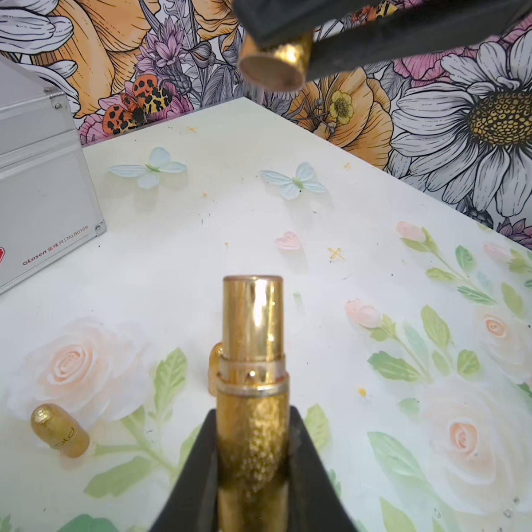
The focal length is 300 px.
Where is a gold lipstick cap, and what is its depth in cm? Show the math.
Location: (273, 60)
Endpoints: (237, 64), (309, 61)
Span in the image = sqrt((309 - 237)^2 + (64 - 61)^2) = 72 px
Physical span: about 2.0 cm
Distance = focal length * physical span / span in the image = 300 * 2.0 / 72 = 8.3 cm
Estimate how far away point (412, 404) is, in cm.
29.4
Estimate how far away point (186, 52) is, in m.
0.602
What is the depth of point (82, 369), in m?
0.278
